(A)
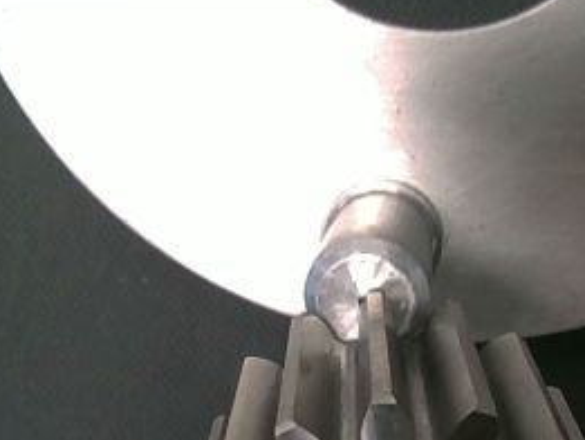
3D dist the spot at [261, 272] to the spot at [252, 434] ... 4.3 centimetres
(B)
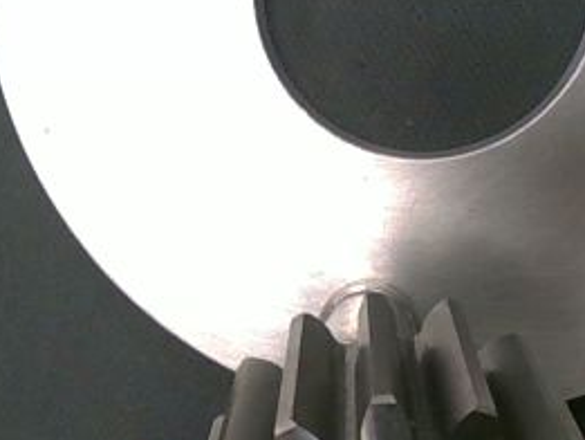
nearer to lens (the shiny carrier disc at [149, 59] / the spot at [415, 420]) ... The spot at [415, 420]
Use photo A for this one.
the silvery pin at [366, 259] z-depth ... 9.5 centimetres
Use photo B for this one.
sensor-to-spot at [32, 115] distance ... 13.9 centimetres
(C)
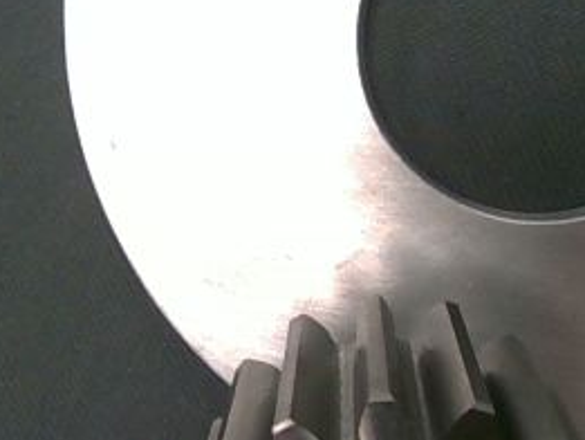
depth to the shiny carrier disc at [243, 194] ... 12.6 centimetres
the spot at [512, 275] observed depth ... 12.2 centimetres
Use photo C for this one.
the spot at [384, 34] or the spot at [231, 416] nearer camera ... The spot at [231, 416]
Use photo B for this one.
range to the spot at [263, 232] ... 13.8 centimetres
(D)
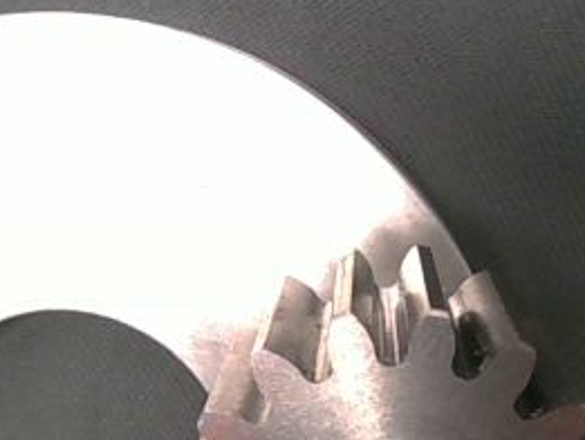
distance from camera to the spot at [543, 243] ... 12.4 centimetres
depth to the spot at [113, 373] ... 13.4 centimetres
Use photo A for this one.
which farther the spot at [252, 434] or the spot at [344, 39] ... The spot at [344, 39]
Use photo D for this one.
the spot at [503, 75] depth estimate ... 12.1 centimetres
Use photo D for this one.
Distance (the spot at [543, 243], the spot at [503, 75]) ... 2.5 centimetres
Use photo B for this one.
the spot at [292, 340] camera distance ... 9.4 centimetres
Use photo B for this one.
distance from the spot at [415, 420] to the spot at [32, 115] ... 8.8 centimetres
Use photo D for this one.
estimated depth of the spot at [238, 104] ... 11.8 centimetres
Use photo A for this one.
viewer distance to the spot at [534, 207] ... 11.6 centimetres
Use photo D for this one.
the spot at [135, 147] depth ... 12.1 centimetres
